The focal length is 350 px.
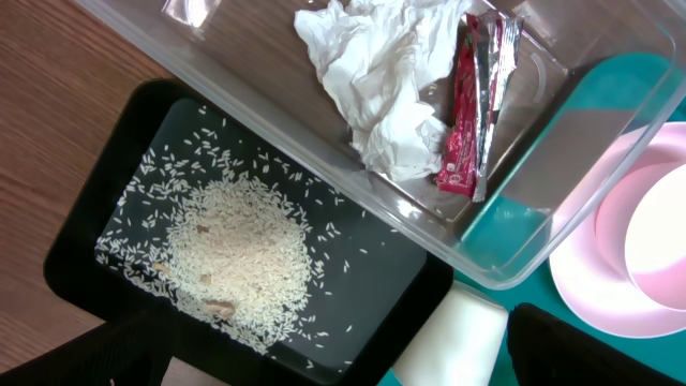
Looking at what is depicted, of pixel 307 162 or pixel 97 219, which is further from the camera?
pixel 97 219

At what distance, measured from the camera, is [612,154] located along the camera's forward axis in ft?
0.655

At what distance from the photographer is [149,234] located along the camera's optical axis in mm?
290

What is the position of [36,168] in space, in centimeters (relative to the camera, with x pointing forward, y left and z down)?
(28.0, 25.0, -2.1)

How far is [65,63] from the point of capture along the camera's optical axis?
10.43 inches

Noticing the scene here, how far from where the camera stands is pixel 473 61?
0.786 ft

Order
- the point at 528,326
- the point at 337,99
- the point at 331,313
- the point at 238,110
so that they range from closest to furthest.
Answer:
the point at 528,326 → the point at 238,110 → the point at 337,99 → the point at 331,313

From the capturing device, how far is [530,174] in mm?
262

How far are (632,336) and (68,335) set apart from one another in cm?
50.7

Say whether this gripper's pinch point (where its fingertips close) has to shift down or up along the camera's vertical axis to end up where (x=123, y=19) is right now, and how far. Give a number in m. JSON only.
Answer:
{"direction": "up", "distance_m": 0.122}

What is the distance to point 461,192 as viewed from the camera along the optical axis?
27.4 centimetres

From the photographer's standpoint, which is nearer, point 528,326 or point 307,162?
point 528,326

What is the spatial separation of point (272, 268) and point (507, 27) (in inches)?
9.86

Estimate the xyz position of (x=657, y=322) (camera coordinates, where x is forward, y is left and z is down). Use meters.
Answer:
(0.309, -0.281, 0.115)

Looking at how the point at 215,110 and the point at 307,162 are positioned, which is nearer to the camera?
the point at 307,162

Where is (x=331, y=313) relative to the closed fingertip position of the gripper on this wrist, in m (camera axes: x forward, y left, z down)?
(0.217, 0.011, 0.073)

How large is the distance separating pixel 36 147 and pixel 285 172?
0.200 meters

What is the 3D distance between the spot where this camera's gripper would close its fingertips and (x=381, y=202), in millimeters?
119

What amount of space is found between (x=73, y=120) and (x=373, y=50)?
0.791ft

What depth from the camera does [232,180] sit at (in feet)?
0.931

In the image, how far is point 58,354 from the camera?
62 millimetres

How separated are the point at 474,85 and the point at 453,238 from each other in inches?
4.69

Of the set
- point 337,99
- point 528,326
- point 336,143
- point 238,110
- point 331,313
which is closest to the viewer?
point 528,326

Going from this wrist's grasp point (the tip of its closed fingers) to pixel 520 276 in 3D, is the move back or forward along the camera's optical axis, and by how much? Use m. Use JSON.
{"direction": "forward", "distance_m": 0.110}

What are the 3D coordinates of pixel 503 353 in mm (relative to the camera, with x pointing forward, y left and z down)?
(329, -151, 151)

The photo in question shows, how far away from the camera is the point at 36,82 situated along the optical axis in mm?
267

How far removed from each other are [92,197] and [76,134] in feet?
0.179
